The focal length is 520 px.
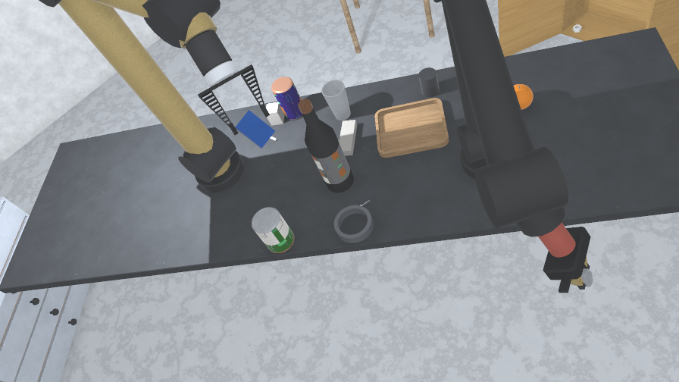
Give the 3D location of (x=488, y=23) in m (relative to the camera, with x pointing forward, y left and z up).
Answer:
(0.868, -0.250, 0.281)

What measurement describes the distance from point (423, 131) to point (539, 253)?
2.401ft

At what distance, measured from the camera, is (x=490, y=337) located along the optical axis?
170.0 centimetres

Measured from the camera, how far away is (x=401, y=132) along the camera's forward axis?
1.429 meters

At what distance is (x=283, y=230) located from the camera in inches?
49.61

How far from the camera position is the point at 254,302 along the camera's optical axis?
201.8cm

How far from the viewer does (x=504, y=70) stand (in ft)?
2.697

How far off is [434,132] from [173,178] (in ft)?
2.592

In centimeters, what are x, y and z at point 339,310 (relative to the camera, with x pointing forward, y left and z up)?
(190.0, -0.1, -43.8)

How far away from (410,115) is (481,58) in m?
0.624

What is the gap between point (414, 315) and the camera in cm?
181.2

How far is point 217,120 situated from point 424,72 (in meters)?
0.678

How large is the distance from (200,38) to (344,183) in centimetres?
50.9

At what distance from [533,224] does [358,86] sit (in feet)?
3.070

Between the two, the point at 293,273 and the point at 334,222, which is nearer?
the point at 334,222

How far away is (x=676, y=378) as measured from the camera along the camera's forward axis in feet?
4.905

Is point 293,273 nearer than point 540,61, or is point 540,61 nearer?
point 540,61

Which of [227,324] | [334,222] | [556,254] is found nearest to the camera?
[556,254]

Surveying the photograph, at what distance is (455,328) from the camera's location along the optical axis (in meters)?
1.748

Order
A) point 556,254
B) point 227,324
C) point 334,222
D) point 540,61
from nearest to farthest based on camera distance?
point 556,254
point 334,222
point 540,61
point 227,324

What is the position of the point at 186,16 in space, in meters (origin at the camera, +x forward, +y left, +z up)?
(1.034, 0.306, 0.349)

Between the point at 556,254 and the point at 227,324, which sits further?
the point at 227,324

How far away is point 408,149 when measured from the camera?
1370mm
